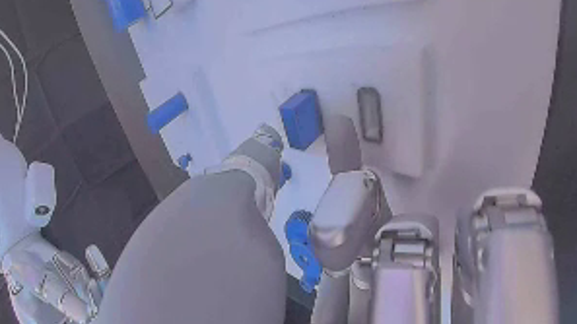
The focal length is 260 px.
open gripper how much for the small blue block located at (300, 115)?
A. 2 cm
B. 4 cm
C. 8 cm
A
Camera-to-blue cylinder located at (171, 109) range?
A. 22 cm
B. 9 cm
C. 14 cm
A
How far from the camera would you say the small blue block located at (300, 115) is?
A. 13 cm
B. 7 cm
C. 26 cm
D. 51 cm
A
